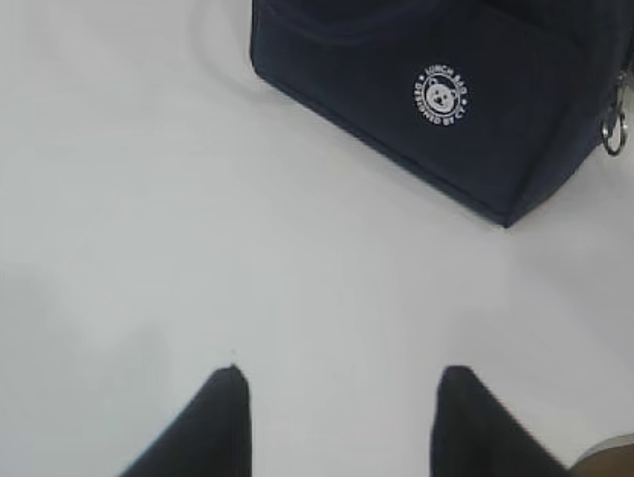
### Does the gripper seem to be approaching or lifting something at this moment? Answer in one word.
Approaching

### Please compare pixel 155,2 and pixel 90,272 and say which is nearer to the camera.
Pixel 90,272

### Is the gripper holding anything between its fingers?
No, it's empty.

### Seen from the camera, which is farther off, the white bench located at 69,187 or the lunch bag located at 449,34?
The white bench

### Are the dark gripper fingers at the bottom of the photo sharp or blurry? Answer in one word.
Blurry

